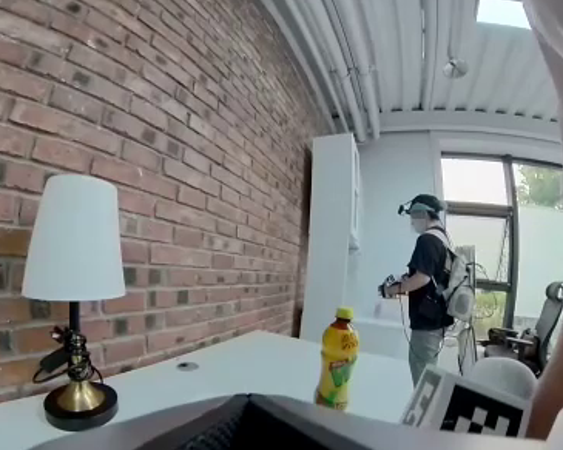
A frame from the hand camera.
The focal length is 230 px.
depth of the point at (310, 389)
44.6 cm

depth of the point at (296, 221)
150.6 cm

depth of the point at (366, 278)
249.6 cm

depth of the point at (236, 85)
92.6 cm

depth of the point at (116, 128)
45.7 cm

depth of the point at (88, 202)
26.3 cm

